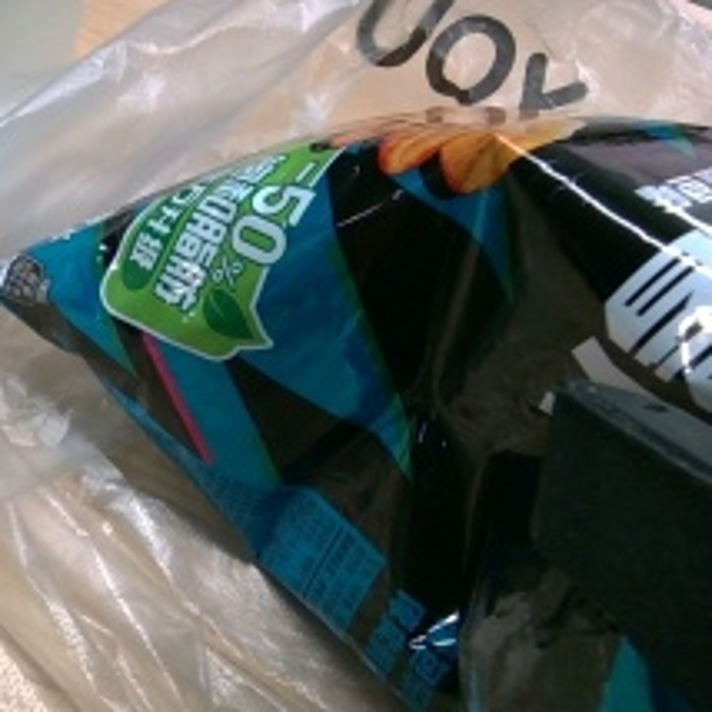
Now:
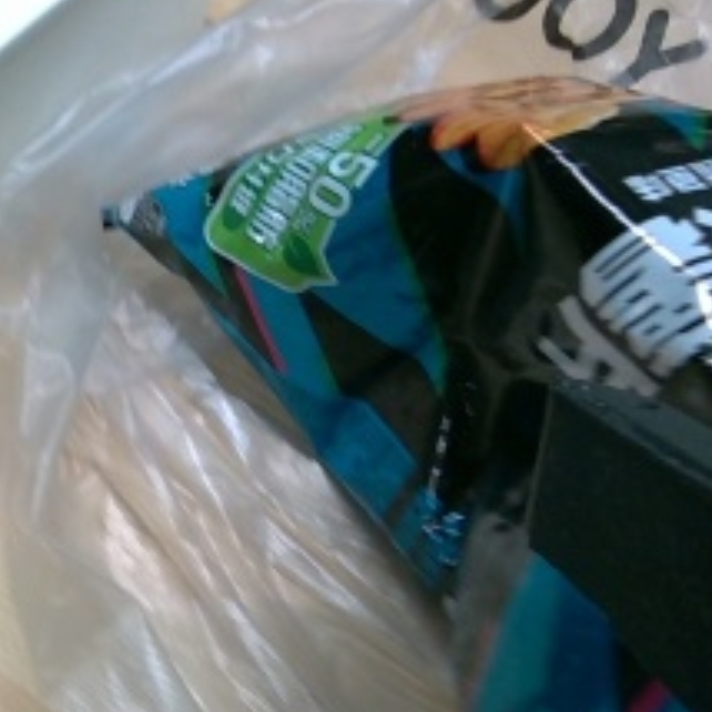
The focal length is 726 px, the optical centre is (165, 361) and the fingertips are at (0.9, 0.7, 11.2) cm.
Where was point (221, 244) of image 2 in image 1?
[122, 307]
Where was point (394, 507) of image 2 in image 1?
[361, 616]
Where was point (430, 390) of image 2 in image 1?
[394, 471]
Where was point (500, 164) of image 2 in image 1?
[472, 185]
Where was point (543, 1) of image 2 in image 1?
[426, 45]
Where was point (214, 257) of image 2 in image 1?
[115, 325]
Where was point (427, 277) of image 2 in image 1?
[382, 333]
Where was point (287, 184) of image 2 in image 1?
[202, 229]
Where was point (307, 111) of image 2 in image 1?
[199, 158]
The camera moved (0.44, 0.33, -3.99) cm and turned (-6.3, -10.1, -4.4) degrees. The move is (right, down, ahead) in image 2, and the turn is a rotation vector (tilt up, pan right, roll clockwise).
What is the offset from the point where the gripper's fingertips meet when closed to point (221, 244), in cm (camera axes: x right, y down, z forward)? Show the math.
In image 1: (122, 307)
Lens distortion: small
Without the rotation = (122, 307) rotated by (6.3, 10.1, 4.4) degrees = (258, 227)
Parallax in x = 258 - 221 = 37 px
Pixels from centre = 258 - 165 = 93 px
Depth = (focal length × move right - pixels from centre × move ahead) / parallax = (726 × 0.44 - 93 × (-3.99)) / 37 = (319.44 - (-371.07)) / 37 = 690.51 / 37 = 18.7 cm
Right of the camera = (x - centre x) × depth / focal length = (221 - 165) × 18.7 / 726 = 1.4 cm
Down from the camera = (y - centre y) × depth / focal length = (244 - 361) × 18.7 / 726 = -3.0 cm
Offset = (right, down, depth) - fingertips = (1.4, -3.0, 18.7) - (0.9, 0.7, 11.2) = (0.5, -3.7, 7.5) cm
If I closed now, would that point be between the fingertips? no
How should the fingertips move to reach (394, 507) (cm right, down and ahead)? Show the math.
In image 1: (361, 616)
Lens distortion: small
Without the rotation = (361, 616) rotated by (6.3, 10.1, 4.4) degrees = (479, 562)
Parallax in x = 479 - 394 = 85 px
Pixels from centre = 479 - 165 = 314 px
Depth = (focal length × move right - pixels from centre × move ahead) / parallax = (726 × 0.44 - 314 × (-3.99)) / 85 = (319.44 - (-1252.86)) / 85 = 1572.3 / 85 = 18.5 cm
Right of the camera = (x - centre x) × depth / focal length = (394 - 165) × 18.5 / 726 = 5.8 cm
Down from the camera = (y - centre y) × depth / focal length = (507 - 361) × 18.5 / 726 = 3.7 cm
Offset = (right, down, depth) - fingertips = (5.8, 3.7, 18.5) - (0.9, 0.7, 11.2) = (4.9, 3.0, 7.3) cm
If I closed now, would that point be between the fingertips? no
